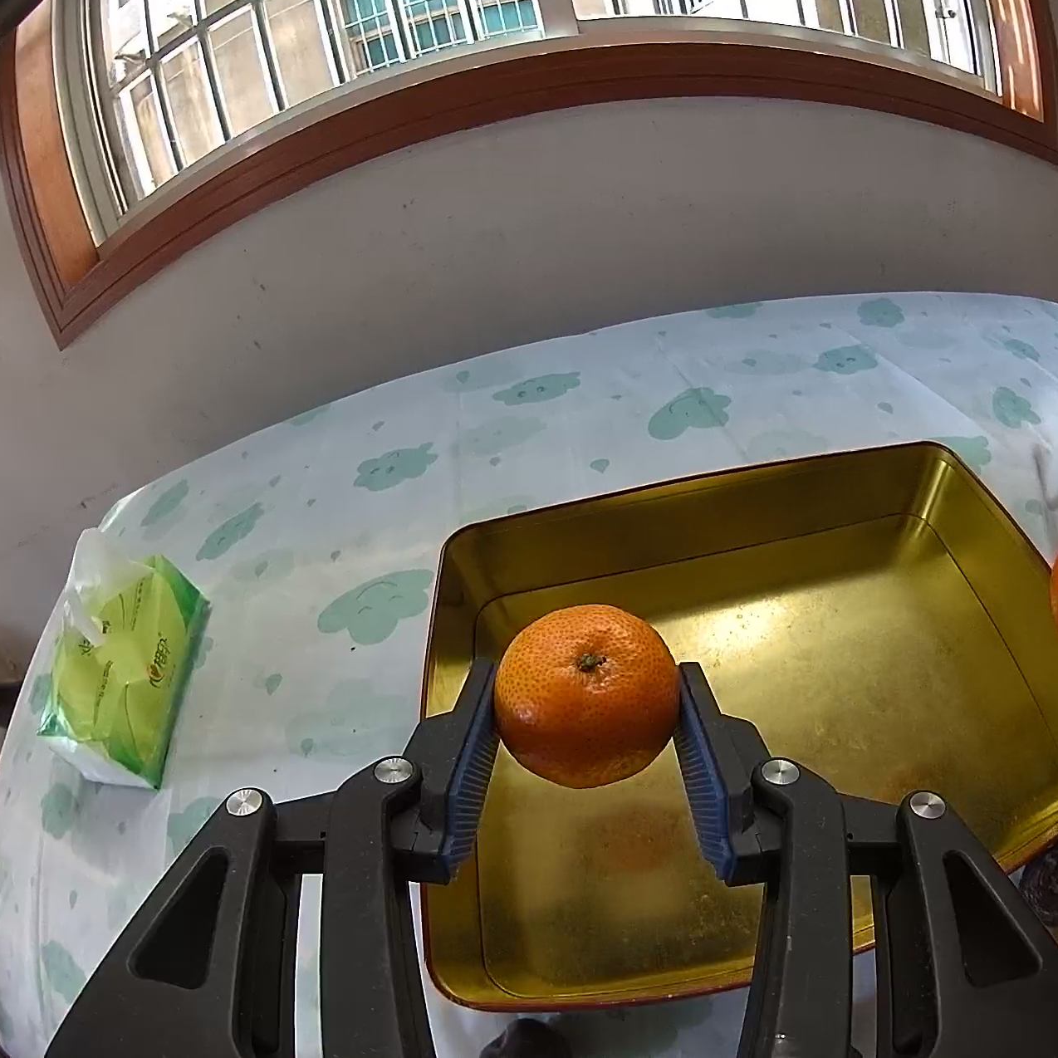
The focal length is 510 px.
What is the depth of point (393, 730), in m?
0.20
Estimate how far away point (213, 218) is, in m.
0.36
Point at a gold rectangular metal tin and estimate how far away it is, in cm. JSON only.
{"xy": [861, 602], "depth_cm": 20.5}
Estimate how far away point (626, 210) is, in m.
0.46
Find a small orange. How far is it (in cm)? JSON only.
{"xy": [589, 681], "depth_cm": 9.6}
